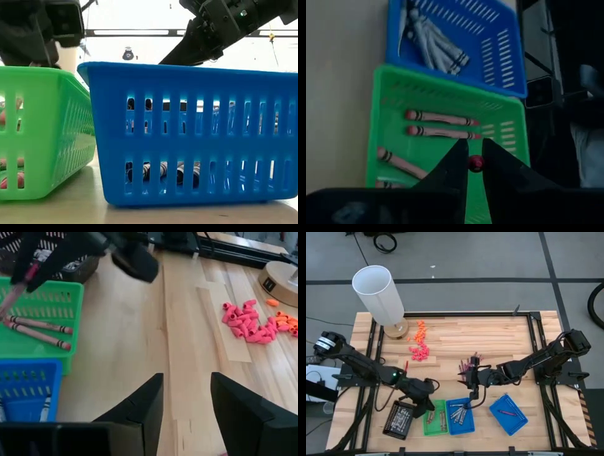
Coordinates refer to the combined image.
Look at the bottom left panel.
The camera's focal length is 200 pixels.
The side of the gripper that the pink crayon @ x=18, y=294 is on is the left.
The tool-frame vertical offset from the gripper line to the pink crayon @ x=18, y=294 comes out to 36 mm up.
In the gripper's forward direction, the gap from the tips to the pink crayon @ x=18, y=294 measures 86 mm.
